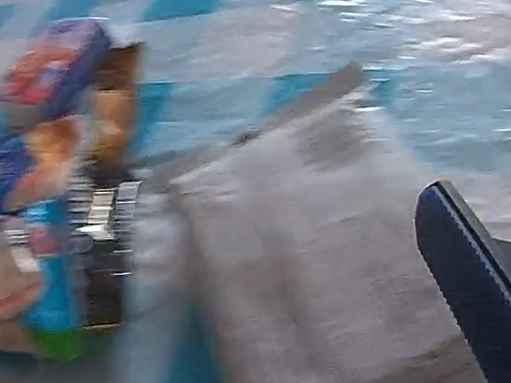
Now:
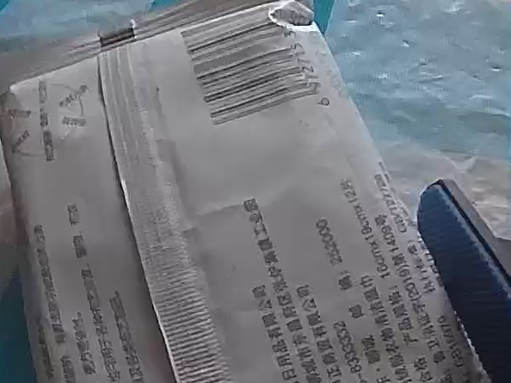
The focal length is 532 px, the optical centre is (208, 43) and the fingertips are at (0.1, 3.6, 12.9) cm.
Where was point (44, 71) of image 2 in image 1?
[196, 168]
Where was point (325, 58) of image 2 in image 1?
[387, 125]
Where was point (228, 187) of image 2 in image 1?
[332, 212]
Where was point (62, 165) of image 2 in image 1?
[222, 219]
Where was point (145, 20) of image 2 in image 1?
[260, 125]
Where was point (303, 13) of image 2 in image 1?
[367, 99]
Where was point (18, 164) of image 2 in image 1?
[192, 225]
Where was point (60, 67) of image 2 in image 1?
[207, 164]
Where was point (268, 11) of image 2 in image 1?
[341, 102]
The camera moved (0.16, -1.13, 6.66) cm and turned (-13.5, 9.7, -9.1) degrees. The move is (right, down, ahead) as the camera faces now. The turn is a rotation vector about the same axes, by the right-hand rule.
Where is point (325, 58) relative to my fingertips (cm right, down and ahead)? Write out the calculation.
Same point in image 1: (387, 125)
Lens distortion: too large to triangulate
Depth: about 12.2 cm
Right of the camera = (x - centre x) * depth / focal length = (325 - 208) * 12.2 / 532 = 2.7 cm
Down from the camera = (y - centre y) * depth / focal length = (58 - 43) * 12.2 / 532 = 0.3 cm
From the fingertips = (right, down, depth) - fingertips = (2.7, 0.3, 12.2) - (0.1, 3.6, 12.9) = (2.6, -3.3, -0.7) cm
Between the fingers? no
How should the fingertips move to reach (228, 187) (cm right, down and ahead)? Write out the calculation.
Same point in image 1: (332, 212)
Lens distortion: too large to triangulate
Depth: about 10.3 cm
Right of the camera = (x - centre x) * depth / focal length = (228 - 208) * 10.3 / 532 = 0.4 cm
Down from the camera = (y - centre y) * depth / focal length = (187 - 43) * 10.3 / 532 = 2.8 cm
From the fingertips = (right, down, depth) - fingertips = (0.4, 2.8, 10.3) - (0.1, 3.6, 12.9) = (0.3, -0.8, -2.6) cm
Between the fingers? maybe
